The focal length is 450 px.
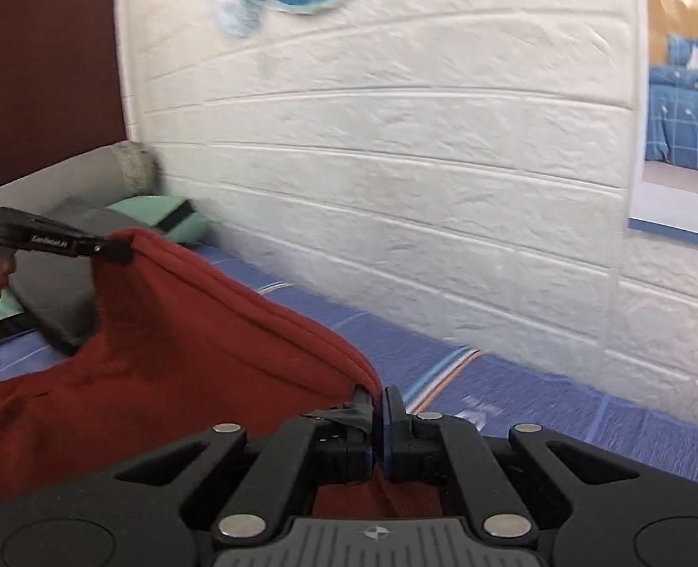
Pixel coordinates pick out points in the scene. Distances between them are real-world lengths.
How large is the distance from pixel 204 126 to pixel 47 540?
0.80 meters

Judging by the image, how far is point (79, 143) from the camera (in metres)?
0.91

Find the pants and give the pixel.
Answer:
(180, 350)

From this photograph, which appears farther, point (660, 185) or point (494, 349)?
point (494, 349)

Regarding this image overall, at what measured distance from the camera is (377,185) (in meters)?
0.51

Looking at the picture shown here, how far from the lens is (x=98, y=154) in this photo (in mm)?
879

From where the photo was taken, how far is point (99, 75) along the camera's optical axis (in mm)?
882

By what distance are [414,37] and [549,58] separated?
0.458 feet

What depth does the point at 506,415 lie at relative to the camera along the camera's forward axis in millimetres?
333

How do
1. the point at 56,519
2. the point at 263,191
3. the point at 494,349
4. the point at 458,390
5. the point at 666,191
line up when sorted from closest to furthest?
1. the point at 56,519
2. the point at 666,191
3. the point at 458,390
4. the point at 494,349
5. the point at 263,191

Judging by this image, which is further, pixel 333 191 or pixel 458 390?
pixel 333 191

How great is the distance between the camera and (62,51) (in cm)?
79.8

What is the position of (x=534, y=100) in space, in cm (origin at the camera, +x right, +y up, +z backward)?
(15.4, 15.6, -32.9)

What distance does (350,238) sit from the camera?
1.893 feet

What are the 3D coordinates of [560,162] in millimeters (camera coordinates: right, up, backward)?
(178, 104, -335)

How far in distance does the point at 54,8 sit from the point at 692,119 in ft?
4.03

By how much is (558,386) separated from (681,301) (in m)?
0.13

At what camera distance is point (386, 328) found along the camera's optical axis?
48.8 cm
